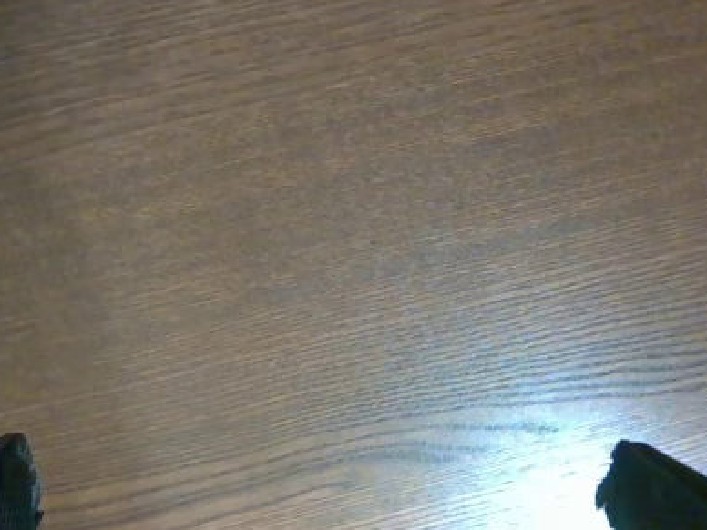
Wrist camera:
I'd like the distance from the camera to the spot at pixel (223, 314). Reply in plain English.
The spot at pixel (223, 314) sits 25.3 centimeters from the camera.
i need the depth for the spot at pixel (215, 339)
Reply in plain English.
The distance between the lens and the spot at pixel (215, 339) is 25.4 centimeters.
the depth at the spot at pixel (124, 217)? Reply in plain English.
From the lens, the spot at pixel (124, 217) is about 24.6 centimeters away.
Check whether the distance from the camera to the spot at pixel (177, 512) exceeds 10 centimeters. Yes or no?
Yes
